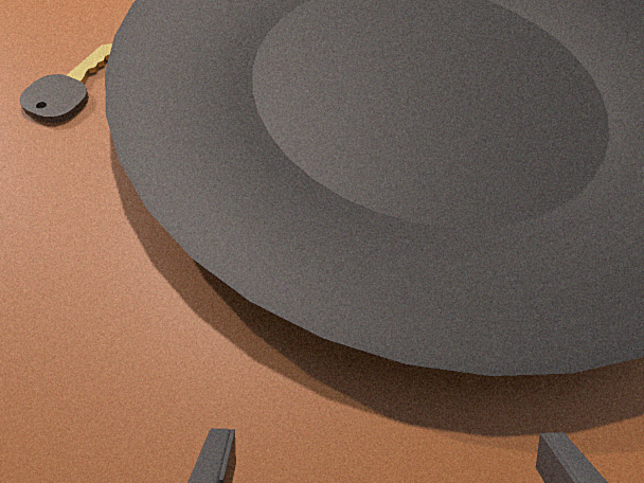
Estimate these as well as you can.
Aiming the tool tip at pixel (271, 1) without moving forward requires 0.036 m to the left and 0.125 m up.
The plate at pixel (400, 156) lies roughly 0.114 m from the fingertips.
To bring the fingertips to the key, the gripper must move 0.117 m to the left, 0.082 m up and 0.112 m forward.
